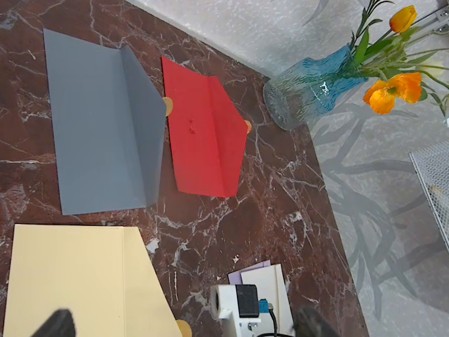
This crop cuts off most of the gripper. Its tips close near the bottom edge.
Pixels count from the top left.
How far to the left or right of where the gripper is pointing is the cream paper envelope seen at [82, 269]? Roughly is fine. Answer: Should be 0.10 m to the left.
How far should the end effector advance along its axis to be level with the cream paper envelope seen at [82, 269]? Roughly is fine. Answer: The cream paper envelope seen at [82, 269]: 0.17 m.
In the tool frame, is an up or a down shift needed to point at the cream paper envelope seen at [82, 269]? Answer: Shift down.
